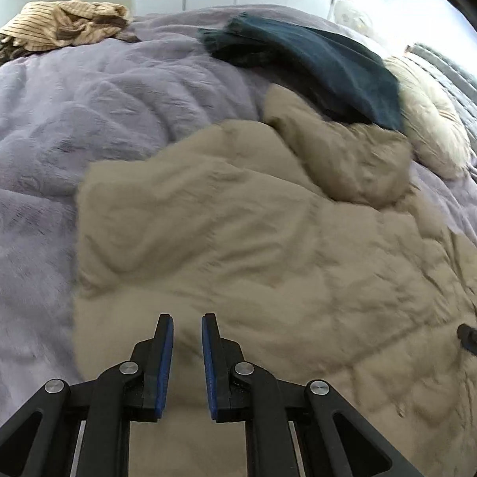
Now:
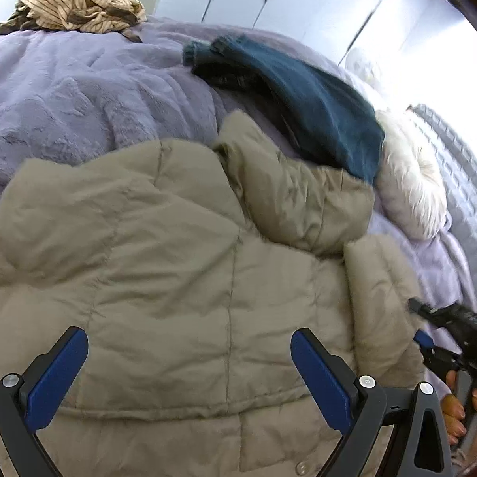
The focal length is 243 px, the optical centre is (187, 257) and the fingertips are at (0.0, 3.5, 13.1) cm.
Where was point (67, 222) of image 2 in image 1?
[165, 215]
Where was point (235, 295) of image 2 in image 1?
[326, 254]
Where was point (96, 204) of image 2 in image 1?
[188, 192]
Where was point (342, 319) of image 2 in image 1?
[410, 263]
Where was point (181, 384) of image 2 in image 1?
[303, 343]
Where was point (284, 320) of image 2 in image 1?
[367, 270]
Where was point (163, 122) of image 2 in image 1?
[209, 108]
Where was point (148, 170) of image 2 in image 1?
[222, 153]
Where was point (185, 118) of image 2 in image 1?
[227, 101]
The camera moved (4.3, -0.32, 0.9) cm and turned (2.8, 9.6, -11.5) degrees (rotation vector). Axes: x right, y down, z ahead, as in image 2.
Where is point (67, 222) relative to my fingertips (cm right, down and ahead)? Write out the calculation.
Match in image 1: (165, 215)
Lens distortion: too large to triangulate
Depth by eye: about 14.3 cm
Right of the camera: about -7.7 cm
Down from the camera: about -2.3 cm
Offset = (right, down, depth) - fingertips = (-7.7, -2.3, 14.3) - (0.0, 3.5, 13.1) = (-7.7, -5.8, 1.2) cm
Is that point where the fingertips would close? no
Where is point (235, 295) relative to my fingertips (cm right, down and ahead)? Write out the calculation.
Match in image 1: (326, 254)
Lens distortion: too large to triangulate
Depth by eye: about 17.3 cm
Right of the camera = (x - centre x) * depth / focal length = (235 - 187) * 17.3 / 243 = 3.4 cm
Down from the camera = (y - centre y) * depth / focal length = (295 - 257) * 17.3 / 243 = 2.7 cm
Offset = (right, down, depth) - fingertips = (3.4, 2.7, 17.3) - (0.0, 3.5, 13.1) = (3.4, -0.8, 4.2) cm
Is that point where the fingertips would close? no
